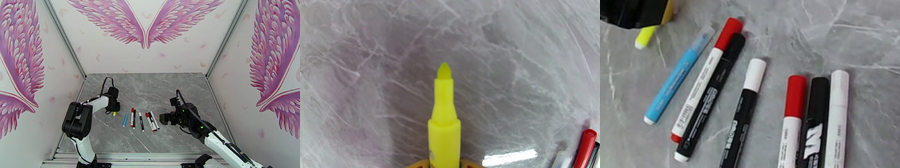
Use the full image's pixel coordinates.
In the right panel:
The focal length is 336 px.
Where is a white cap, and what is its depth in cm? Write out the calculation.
Location: (755, 72)
Opposite edges: (750, 89), (759, 58)
Span in the image = sqrt((759 - 750)^2 + (89 - 58)^2) = 32 px
Real span: about 3.1 cm
Depth = focal length * real span / span in the image = 336 * 3.1 / 32 = 32.6 cm
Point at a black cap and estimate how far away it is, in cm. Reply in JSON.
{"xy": [736, 44], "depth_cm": 34.4}
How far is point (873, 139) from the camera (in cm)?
25.6
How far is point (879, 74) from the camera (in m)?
0.28
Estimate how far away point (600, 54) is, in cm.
48.2
